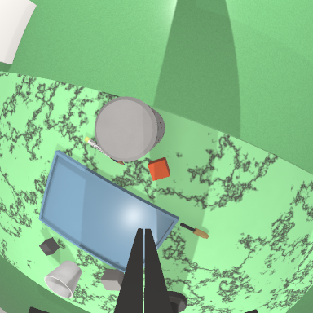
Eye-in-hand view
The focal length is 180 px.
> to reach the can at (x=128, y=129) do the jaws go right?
no
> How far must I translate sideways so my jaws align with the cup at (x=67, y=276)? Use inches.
7.0 left
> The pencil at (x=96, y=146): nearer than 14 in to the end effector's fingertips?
yes
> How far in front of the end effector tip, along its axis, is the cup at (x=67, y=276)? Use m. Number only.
0.067
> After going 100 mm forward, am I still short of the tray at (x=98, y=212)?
yes
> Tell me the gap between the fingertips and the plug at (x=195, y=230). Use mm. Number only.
203
